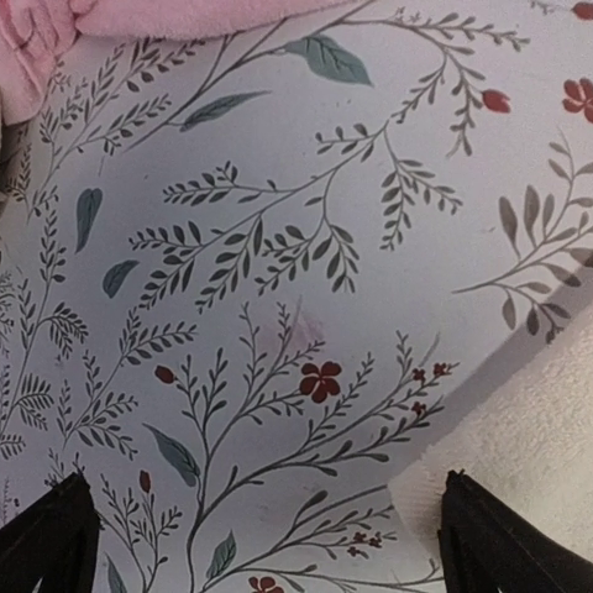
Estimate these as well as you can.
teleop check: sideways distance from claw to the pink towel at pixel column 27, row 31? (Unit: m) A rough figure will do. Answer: left 0.13 metres
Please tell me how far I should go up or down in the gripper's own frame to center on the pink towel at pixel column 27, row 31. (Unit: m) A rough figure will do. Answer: up 0.14 metres
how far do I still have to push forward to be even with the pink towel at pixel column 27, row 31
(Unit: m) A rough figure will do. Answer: 0.16 metres
